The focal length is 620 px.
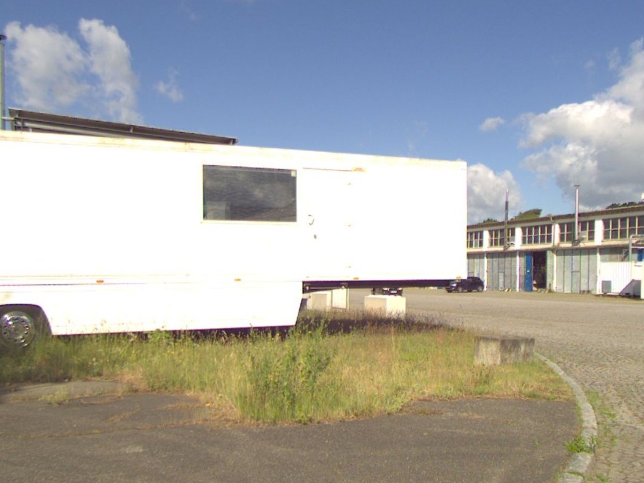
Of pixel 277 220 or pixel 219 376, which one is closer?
pixel 219 376

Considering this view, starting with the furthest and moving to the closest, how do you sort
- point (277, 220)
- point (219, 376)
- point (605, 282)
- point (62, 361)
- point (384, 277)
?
1. point (605, 282)
2. point (277, 220)
3. point (384, 277)
4. point (62, 361)
5. point (219, 376)

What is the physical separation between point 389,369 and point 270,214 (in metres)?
6.60

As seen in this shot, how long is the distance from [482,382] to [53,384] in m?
5.57

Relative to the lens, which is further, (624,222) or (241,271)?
(624,222)

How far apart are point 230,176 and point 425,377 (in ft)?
23.8

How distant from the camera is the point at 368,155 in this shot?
41.5ft

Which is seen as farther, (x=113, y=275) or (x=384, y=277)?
(x=384, y=277)

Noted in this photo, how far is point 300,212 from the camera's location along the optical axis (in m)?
12.0

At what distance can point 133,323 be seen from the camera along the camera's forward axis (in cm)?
1059

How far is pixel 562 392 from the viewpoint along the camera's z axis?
308 inches

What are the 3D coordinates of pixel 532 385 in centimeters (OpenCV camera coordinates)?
(273, 182, 816)

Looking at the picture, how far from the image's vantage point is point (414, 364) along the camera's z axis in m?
9.35

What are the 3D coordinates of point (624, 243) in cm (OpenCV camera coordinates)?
(2626, 31, 5574)

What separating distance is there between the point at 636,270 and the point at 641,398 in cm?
4592

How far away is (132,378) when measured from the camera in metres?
8.16

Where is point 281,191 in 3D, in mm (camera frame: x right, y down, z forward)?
(-955, -1104, 14488)

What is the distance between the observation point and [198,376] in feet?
25.8

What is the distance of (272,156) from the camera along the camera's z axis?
1180cm

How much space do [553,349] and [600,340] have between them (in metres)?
2.74

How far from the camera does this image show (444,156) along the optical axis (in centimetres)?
1324

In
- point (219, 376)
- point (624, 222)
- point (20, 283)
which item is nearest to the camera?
point (219, 376)

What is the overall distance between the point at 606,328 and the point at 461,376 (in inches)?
535
